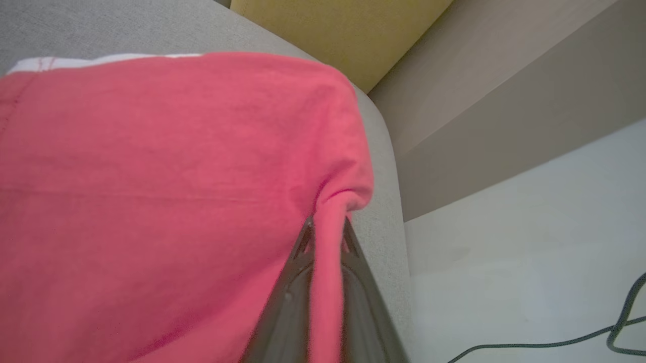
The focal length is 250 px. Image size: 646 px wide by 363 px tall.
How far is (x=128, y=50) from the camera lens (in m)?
0.202

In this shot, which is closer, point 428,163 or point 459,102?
point 459,102

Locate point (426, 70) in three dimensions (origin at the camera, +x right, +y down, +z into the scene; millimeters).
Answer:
(181, -231, 433)

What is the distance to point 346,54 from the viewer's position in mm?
439

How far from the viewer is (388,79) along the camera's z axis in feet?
1.672

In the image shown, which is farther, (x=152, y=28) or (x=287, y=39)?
(x=287, y=39)

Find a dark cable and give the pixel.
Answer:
[536, 346]

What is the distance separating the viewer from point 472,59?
1.188 ft

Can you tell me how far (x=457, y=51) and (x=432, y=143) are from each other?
151 mm

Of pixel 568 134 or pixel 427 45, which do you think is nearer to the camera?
pixel 568 134

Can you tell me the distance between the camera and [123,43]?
0.201m

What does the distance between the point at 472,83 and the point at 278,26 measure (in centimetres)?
31.5

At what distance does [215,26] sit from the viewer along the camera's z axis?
0.284 metres

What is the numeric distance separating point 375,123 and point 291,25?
0.685 feet

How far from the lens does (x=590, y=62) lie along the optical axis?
0.884ft

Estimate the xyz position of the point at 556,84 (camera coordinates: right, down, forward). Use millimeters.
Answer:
(292, -147, 299)

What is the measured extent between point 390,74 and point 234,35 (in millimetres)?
327

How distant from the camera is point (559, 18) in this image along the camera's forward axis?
269mm
